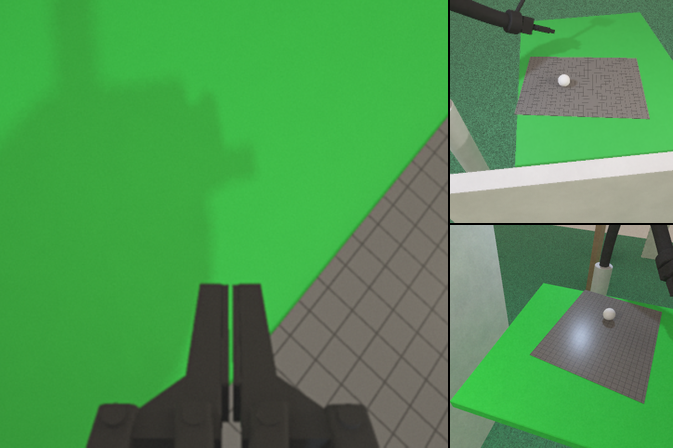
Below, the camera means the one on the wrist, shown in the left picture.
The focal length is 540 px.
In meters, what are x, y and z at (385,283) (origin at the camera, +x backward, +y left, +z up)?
(-0.262, -0.077, -0.028)

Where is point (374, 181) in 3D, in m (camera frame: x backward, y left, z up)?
(-0.282, -0.078, 0.022)

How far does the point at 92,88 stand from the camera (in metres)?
0.25

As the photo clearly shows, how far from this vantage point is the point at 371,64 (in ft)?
1.02

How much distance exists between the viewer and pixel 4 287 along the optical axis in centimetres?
21.3

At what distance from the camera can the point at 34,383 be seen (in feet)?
0.67

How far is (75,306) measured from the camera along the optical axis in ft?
0.71

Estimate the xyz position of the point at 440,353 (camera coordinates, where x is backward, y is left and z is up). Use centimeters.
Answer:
(-25.7, -10.2, -6.0)

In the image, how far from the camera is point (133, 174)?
0.24 m

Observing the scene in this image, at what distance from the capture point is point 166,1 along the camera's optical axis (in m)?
0.28

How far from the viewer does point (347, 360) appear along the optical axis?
0.24 m

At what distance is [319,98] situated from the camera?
0.29m
